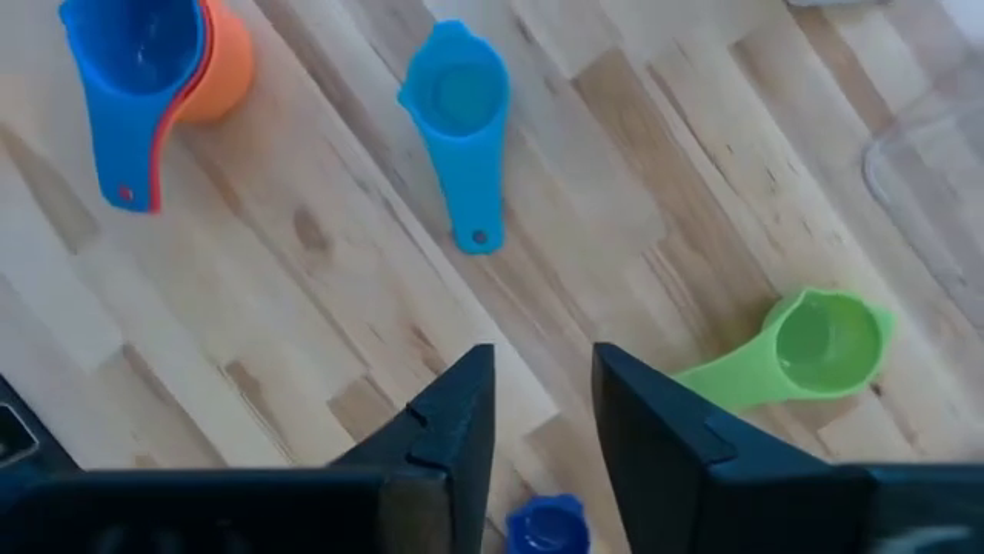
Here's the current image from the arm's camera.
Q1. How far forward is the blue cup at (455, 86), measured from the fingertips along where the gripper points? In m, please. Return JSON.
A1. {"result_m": 0.234}

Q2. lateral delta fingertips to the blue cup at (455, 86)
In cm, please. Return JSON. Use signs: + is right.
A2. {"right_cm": -4.0}

